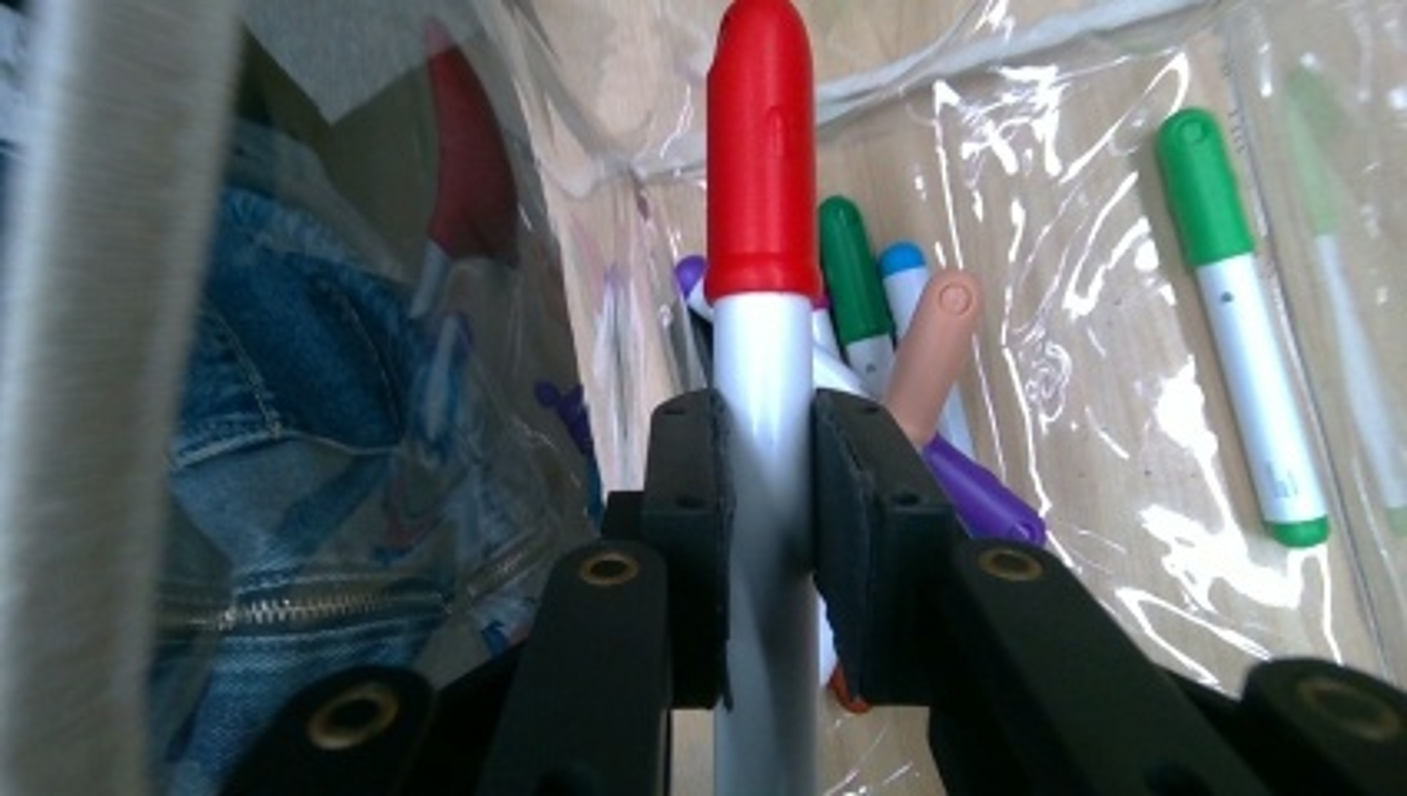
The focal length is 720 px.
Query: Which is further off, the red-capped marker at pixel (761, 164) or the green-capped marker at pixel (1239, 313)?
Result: The green-capped marker is farther.
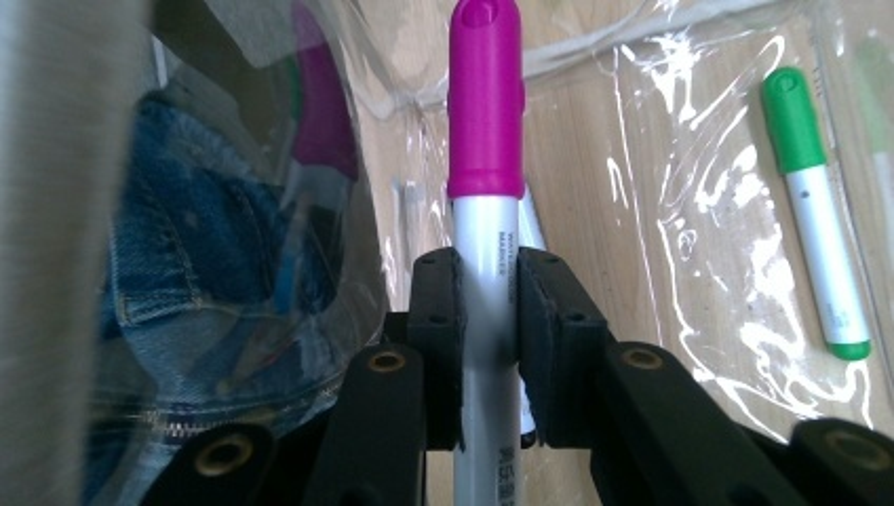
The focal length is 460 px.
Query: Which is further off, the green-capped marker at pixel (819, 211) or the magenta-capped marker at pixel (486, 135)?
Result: The green-capped marker is farther.
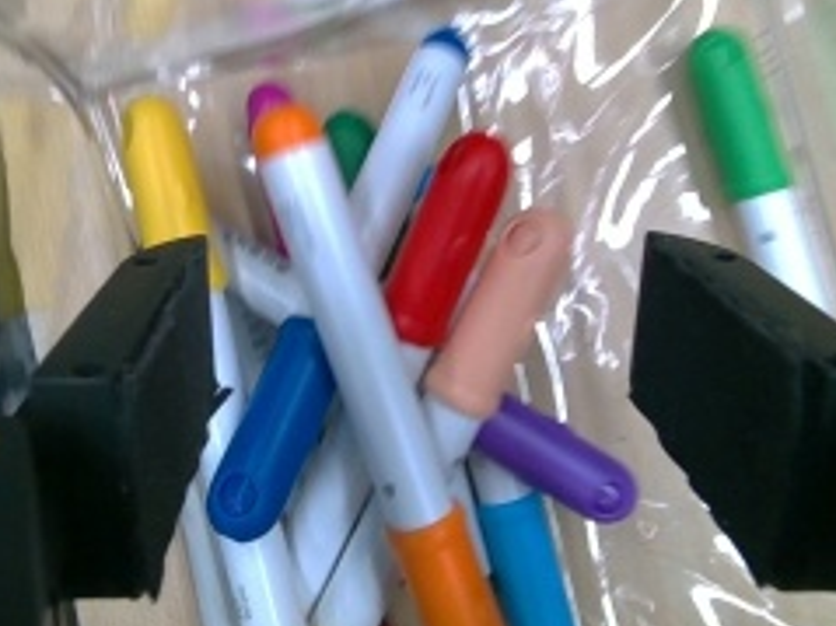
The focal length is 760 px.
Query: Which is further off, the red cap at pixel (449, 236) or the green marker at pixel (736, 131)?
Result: The green marker is farther.
